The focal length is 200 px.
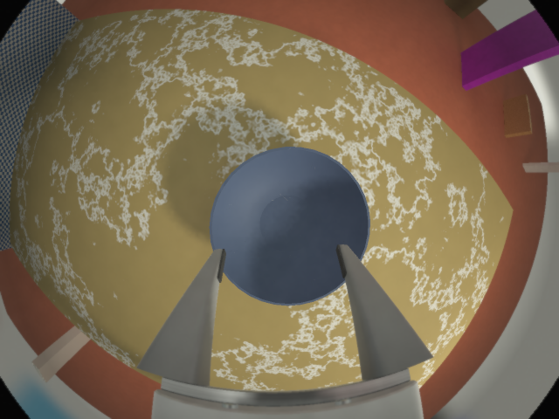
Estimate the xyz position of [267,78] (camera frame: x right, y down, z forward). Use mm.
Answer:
(-17, -191, 251)

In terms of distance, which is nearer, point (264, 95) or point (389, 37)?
point (264, 95)

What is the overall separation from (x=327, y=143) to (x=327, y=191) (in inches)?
2.75

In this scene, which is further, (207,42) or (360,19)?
(360,19)

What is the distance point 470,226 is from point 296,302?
1.336 ft

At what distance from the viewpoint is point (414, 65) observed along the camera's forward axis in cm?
94.4

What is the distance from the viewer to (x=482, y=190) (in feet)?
0.968

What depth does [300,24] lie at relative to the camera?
881 mm

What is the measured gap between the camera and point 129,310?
271 millimetres

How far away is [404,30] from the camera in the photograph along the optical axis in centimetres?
90.9

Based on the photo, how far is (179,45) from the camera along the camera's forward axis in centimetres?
23.3

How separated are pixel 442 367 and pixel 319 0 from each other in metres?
3.705

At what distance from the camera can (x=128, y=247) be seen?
0.261 meters

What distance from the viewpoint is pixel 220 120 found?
0.832 ft

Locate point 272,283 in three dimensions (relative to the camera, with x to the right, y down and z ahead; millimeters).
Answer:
(-10, 95, 249)

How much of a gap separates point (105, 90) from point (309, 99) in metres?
0.374
